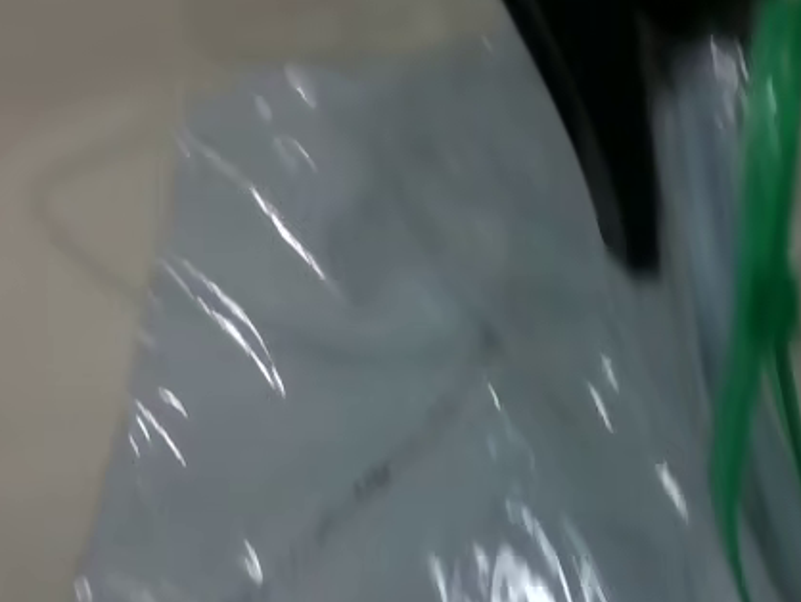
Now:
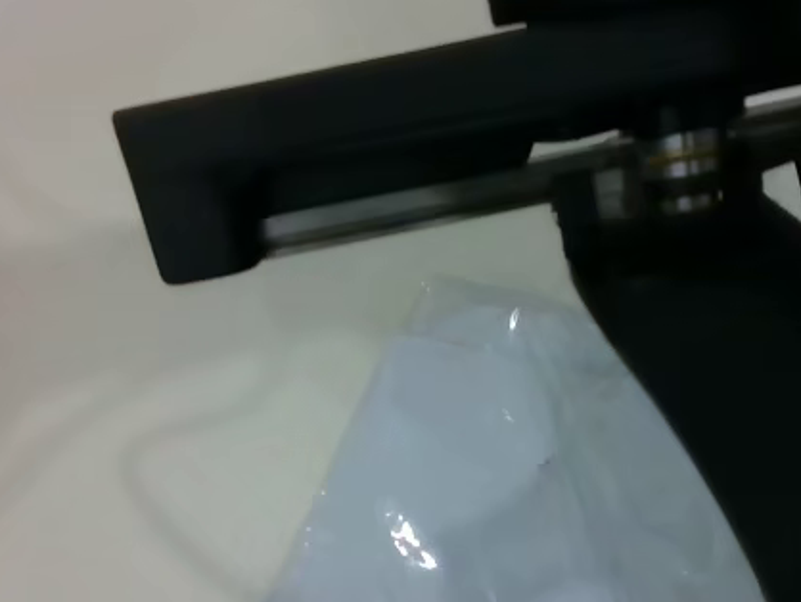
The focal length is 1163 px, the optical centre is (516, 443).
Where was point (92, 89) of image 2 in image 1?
out of view
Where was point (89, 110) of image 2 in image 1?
out of view
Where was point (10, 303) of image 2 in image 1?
out of view
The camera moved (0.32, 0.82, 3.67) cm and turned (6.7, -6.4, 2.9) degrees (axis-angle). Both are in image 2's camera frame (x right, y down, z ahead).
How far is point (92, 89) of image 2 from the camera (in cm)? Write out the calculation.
Match in image 1: out of view, so can't triangulate
Depth by eye ≈ 39.9 cm
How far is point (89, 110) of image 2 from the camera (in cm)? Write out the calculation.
Match in image 1: out of view, so can't triangulate
Depth by eye ≈ 39.5 cm
